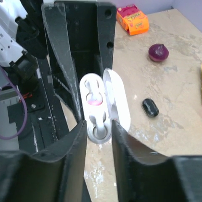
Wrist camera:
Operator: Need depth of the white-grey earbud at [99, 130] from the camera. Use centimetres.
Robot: around 14.6 cm
